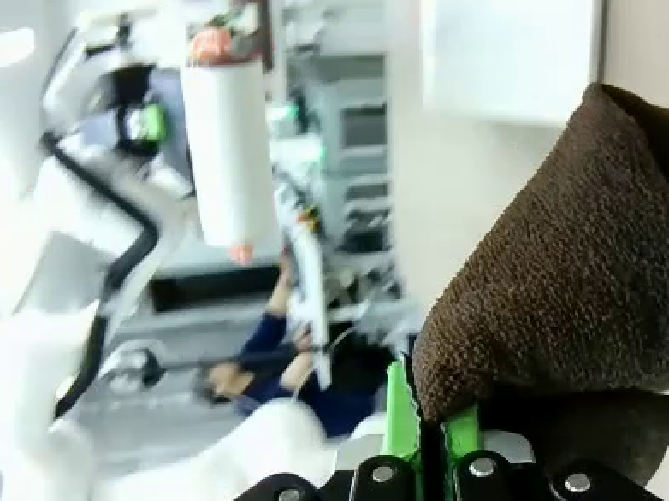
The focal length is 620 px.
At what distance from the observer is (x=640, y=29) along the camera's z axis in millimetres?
305

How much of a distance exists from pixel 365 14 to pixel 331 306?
156.8cm

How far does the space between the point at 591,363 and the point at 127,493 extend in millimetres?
720

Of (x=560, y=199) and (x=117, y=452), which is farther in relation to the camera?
(x=117, y=452)

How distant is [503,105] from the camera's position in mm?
382

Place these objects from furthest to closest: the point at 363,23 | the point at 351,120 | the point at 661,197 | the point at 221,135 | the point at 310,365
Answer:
the point at 363,23 → the point at 310,365 → the point at 351,120 → the point at 221,135 → the point at 661,197

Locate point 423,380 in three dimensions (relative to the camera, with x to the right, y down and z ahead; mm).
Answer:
(18, 26, 124)

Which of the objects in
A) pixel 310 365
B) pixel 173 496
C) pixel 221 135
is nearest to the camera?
pixel 221 135

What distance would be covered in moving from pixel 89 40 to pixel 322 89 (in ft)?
5.22

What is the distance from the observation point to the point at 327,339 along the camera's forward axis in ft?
8.02

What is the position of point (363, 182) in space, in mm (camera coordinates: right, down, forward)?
(102, -243, 2224)

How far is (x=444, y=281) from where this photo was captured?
2.318 ft

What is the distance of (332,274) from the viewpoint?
245.2 centimetres

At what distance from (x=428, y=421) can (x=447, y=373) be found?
0.034 feet

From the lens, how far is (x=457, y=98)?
0.40 metres

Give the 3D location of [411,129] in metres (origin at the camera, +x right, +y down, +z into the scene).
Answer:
(0.092, -0.148, 0.747)

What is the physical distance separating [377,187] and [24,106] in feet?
10.24

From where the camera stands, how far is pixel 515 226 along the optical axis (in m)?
0.13

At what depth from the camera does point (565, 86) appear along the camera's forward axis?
0.35m

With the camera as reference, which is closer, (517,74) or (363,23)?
(517,74)

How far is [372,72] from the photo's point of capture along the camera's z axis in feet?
7.38

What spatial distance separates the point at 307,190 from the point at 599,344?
7.231ft

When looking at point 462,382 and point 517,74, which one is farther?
point 517,74
